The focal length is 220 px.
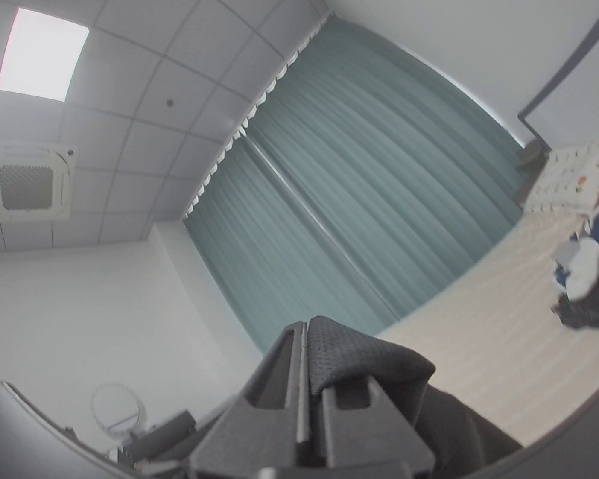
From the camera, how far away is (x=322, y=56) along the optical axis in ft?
5.82

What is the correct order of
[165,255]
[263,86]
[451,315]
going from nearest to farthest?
[451,315], [263,86], [165,255]

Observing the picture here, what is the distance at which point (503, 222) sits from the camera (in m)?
1.31

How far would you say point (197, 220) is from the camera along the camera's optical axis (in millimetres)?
2946

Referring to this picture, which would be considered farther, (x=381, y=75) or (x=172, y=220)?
(x=172, y=220)

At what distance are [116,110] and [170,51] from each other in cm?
66.7

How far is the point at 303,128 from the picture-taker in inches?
78.63

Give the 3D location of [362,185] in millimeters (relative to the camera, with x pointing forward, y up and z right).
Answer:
(1807, 451, 543)

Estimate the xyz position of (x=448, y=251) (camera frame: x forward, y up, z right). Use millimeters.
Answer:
(1543, -121, 1174)

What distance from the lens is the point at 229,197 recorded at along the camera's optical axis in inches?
101.59

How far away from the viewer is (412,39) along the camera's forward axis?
1186 millimetres

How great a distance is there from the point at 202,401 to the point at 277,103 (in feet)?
10.86

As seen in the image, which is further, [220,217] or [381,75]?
[220,217]

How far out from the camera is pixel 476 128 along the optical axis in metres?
1.29

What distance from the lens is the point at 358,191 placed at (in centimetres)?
183.2

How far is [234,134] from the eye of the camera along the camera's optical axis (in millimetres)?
2433

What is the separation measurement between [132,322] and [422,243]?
3045mm

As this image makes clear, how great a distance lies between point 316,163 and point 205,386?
2.66 meters

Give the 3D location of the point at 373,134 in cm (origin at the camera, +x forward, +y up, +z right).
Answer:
(169.2, 88.7, 64.0)

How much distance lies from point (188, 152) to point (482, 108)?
2.92 meters

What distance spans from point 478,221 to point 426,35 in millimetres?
1443

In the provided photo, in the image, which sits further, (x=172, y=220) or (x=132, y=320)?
(x=172, y=220)

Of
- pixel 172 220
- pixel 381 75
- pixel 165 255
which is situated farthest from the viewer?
pixel 172 220
